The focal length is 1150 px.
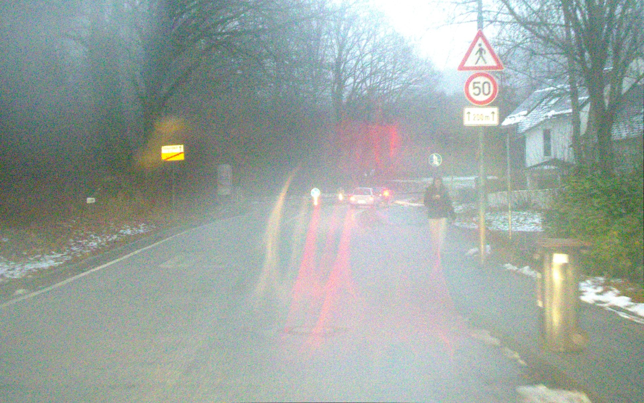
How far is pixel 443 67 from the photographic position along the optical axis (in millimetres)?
20071

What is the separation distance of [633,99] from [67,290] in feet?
42.8

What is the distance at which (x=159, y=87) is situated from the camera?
42.3 meters

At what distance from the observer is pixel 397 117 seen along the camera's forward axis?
2018 centimetres

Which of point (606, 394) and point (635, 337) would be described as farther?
point (635, 337)

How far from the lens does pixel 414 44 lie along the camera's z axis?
2006 cm

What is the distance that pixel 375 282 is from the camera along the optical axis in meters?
18.6

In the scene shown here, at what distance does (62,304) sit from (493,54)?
8809 mm

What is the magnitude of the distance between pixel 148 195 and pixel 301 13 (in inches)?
441

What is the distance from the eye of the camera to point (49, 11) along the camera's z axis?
26780mm

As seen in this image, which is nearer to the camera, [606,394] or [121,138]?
[606,394]

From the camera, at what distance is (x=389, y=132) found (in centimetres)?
2024

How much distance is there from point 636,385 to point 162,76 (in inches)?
1396

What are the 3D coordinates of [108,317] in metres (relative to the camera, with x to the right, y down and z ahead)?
(-2.55, 1.44, 13.86)

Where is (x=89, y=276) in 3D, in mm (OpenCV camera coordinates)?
(-4093, 1396, 20428)

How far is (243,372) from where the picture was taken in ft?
31.6

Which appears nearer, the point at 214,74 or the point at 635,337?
the point at 635,337

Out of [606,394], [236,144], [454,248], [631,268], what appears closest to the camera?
[606,394]

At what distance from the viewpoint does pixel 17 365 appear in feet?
32.9

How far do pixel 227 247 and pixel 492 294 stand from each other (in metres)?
30.5

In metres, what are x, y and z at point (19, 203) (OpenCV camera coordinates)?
(-7.35, 0.14, 28.12)

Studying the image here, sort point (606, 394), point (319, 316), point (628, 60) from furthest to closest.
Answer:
point (628, 60), point (319, 316), point (606, 394)

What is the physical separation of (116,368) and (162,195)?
3506cm
